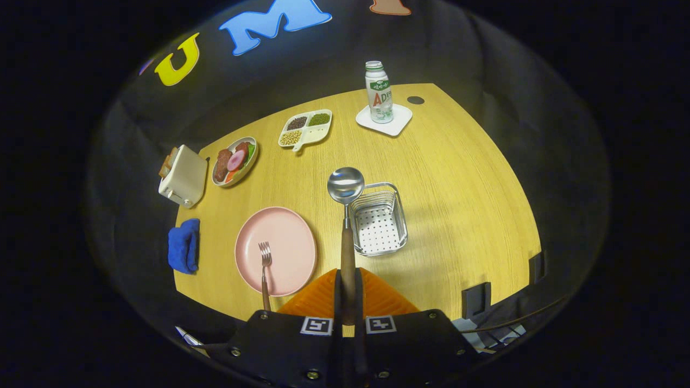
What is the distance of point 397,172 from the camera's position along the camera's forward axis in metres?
0.347

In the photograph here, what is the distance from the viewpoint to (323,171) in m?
0.392

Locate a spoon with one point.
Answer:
(346, 215)

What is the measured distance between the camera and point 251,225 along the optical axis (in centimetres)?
34.9

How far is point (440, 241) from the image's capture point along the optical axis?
26.4 cm

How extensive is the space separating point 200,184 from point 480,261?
2.708 feet

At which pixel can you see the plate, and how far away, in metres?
[286,237], 0.330 metres

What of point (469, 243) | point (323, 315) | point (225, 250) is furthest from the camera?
point (225, 250)

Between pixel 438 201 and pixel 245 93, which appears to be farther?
pixel 245 93

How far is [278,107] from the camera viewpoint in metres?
0.544

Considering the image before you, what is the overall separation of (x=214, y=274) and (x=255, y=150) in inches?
17.02

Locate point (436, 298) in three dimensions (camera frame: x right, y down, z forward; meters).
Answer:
(0.156, 0.206, 0.216)

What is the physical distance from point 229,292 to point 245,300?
0.205 ft

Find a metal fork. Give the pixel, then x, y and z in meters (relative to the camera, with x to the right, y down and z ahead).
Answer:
(265, 264), at (-0.165, 0.166, 0.307)

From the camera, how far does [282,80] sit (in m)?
0.424

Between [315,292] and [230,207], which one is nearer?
[315,292]

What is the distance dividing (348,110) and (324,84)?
0.155 meters

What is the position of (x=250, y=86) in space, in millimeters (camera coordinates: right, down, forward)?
(-326, -421, 415)

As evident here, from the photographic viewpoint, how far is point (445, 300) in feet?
0.682

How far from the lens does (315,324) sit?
2.38 inches
